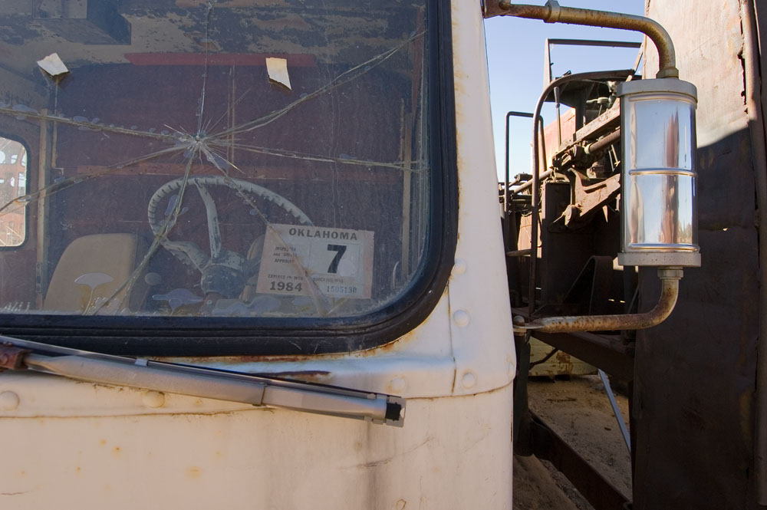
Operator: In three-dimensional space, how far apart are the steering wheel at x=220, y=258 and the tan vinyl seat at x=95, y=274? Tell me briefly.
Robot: About 0.33 m apart.
